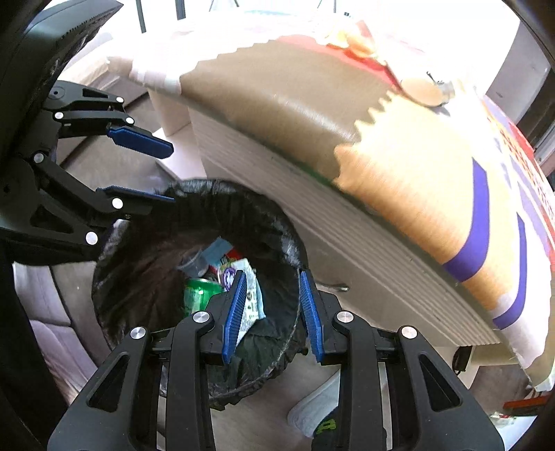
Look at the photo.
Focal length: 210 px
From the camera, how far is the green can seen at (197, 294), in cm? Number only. 27.0
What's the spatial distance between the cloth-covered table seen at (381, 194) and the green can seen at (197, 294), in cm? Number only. 25.8
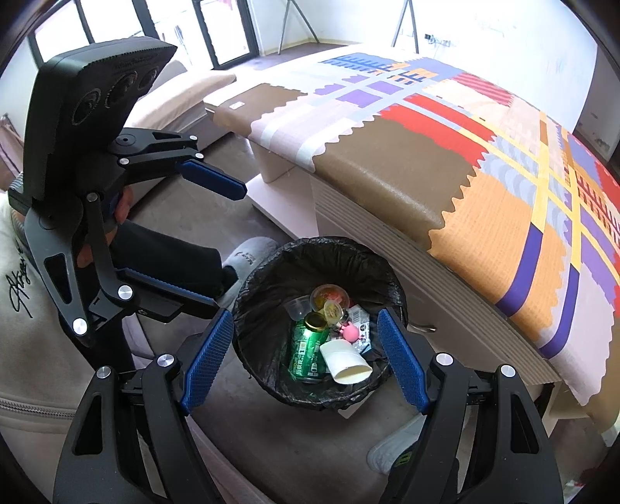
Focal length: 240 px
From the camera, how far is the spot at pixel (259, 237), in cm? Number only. 71.7
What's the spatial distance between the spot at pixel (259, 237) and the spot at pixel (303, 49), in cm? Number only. 275.3
